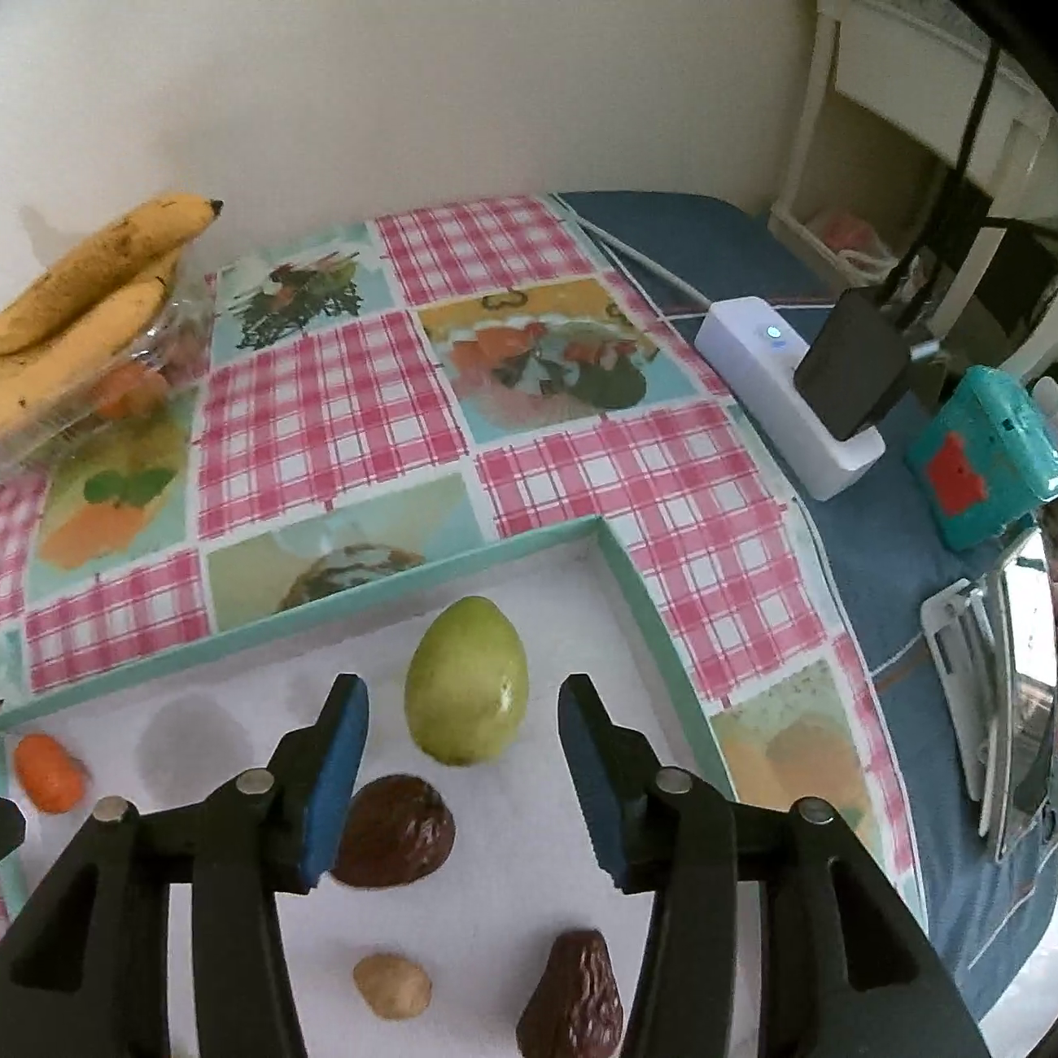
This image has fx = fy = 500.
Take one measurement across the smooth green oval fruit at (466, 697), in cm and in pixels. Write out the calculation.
Real size ≈ 4.9 cm
Opposite edges: (466, 597), (466, 764)
Size in pixels = 764 - 597 = 167 px
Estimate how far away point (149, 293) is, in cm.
20.4
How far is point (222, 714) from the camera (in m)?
0.17
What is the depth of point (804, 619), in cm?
17.4
